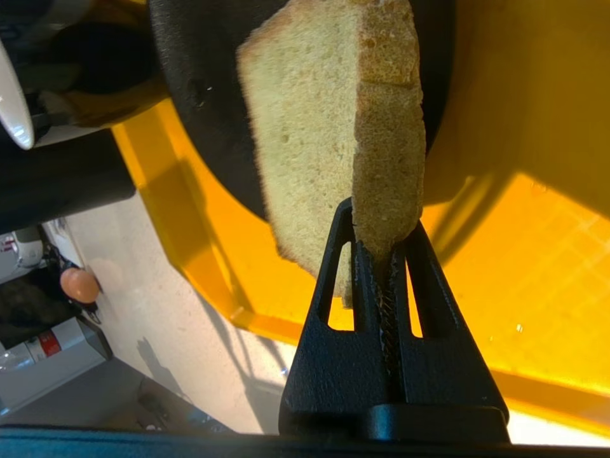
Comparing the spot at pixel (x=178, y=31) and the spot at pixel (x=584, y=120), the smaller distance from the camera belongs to the spot at pixel (x=584, y=120).
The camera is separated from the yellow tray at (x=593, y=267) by 13 cm.
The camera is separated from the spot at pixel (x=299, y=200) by 17 cm.
